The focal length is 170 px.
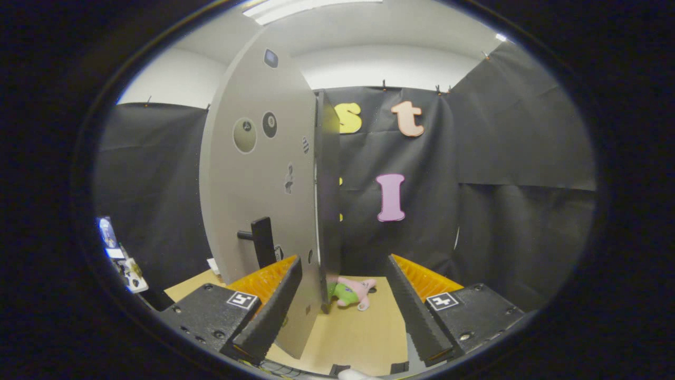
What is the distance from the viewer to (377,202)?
1.045 metres

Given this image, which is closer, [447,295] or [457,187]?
[447,295]

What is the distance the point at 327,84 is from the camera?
104.4 centimetres

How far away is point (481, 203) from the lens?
75.6cm

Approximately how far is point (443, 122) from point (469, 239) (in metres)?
0.907

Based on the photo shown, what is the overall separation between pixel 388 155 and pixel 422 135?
28.5 centimetres

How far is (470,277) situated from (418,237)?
0.518m

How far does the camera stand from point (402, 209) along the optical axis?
1.024 m

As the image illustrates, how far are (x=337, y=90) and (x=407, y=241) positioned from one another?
1.304 meters

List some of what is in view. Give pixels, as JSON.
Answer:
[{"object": "grey shoe cabinet door", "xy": [259, 174]}, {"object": "black handle", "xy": [260, 239]}, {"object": "tan tabletop", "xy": [353, 338]}]

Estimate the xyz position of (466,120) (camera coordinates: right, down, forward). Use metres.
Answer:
(0.777, -0.544, 0.760)

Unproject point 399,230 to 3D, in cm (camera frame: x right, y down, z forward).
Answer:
(36.3, 24.3, 103.6)

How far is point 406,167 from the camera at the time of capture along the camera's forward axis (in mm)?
1000

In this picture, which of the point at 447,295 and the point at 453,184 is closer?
the point at 447,295

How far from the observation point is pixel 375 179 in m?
1.037

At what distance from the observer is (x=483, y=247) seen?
0.704 m

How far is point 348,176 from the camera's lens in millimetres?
1060

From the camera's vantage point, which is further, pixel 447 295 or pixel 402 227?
pixel 402 227
